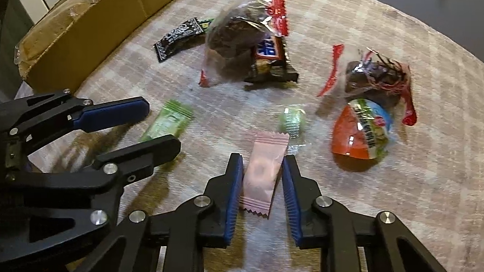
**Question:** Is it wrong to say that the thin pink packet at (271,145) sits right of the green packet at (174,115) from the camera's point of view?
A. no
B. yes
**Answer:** A

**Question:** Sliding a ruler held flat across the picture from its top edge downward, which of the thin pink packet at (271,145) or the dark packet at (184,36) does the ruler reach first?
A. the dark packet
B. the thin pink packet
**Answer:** A

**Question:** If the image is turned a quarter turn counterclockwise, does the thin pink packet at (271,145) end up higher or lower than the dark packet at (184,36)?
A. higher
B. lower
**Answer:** A

